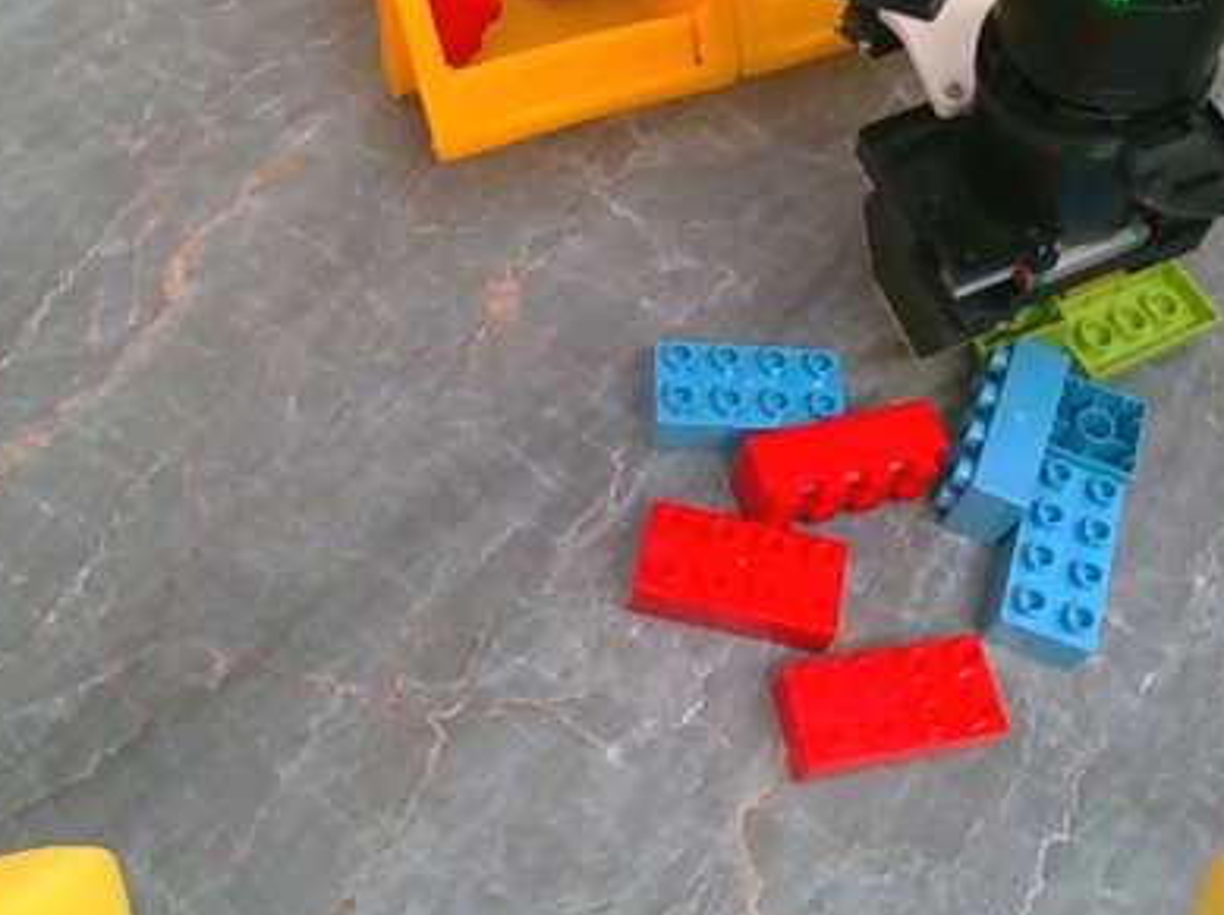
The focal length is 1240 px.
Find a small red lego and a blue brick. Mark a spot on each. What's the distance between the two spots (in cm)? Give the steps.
Small red lego: at (863, 460), depth ≈ 39.2 cm
Blue brick: at (715, 391), depth ≈ 41.0 cm
Gap across the image ≈ 5.1 cm
Depth gap = 41.0 − 39.2 = 1.8 cm
Total distance = √(gap across the image² + depth gap²) = √(5.1² + 1.8²) = 5.4 cm
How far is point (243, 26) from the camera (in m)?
0.49
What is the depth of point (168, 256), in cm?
43.5
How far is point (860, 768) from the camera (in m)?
0.37
